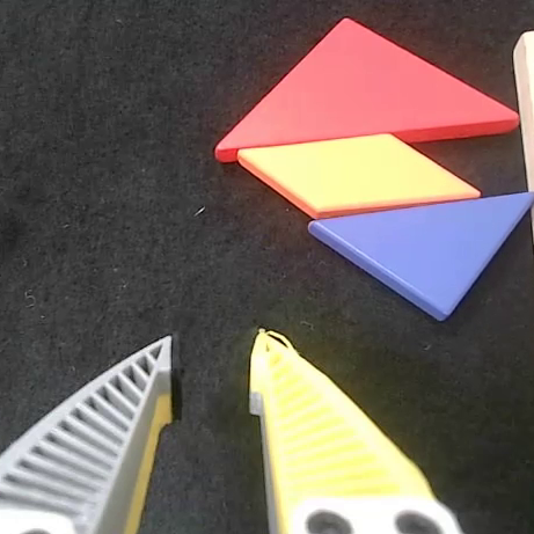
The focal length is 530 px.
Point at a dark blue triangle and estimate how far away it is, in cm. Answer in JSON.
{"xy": [429, 243], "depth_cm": 15.3}
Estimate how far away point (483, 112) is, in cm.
16.7
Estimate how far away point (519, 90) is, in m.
0.172
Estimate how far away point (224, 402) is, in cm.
15.3
